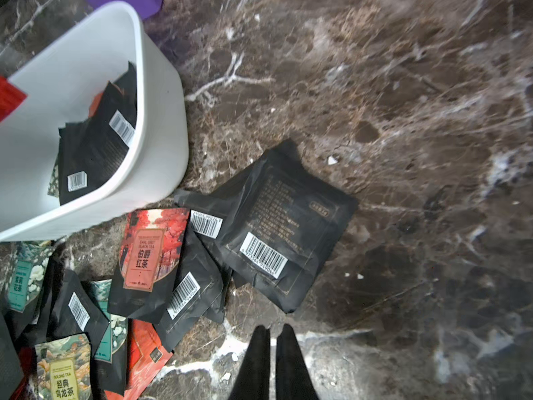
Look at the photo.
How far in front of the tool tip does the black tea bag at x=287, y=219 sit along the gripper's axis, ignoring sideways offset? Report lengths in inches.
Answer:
3.2
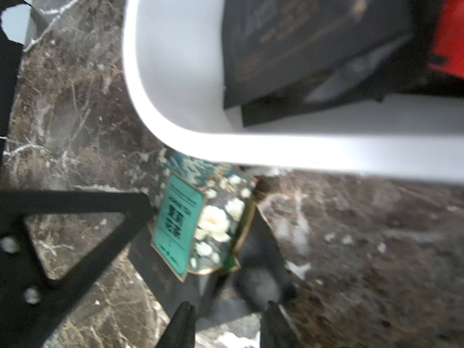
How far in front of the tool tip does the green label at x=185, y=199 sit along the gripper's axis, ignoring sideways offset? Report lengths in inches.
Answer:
1.7
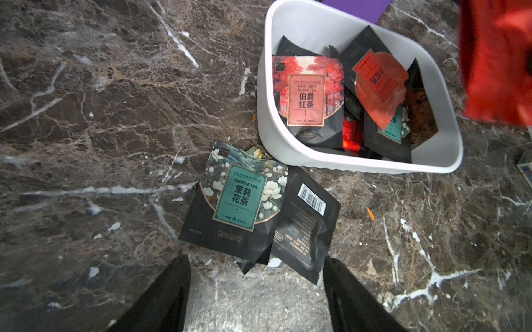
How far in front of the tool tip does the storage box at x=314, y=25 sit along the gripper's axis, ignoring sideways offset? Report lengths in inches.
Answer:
7.8
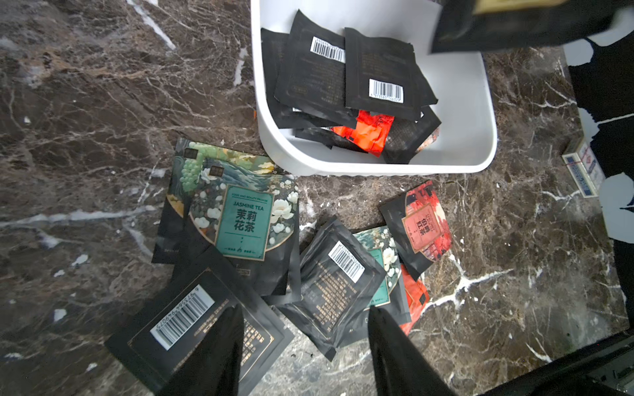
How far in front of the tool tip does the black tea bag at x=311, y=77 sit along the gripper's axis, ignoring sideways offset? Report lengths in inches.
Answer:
6.2
